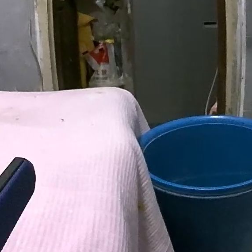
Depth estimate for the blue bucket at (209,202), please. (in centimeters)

34.6 cm

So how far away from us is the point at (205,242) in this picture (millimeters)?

394 mm

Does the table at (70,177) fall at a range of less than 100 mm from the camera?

No

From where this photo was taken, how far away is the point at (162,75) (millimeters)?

1333 mm

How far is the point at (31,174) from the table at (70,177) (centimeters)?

13.4 cm

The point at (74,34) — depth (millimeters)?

1683 mm

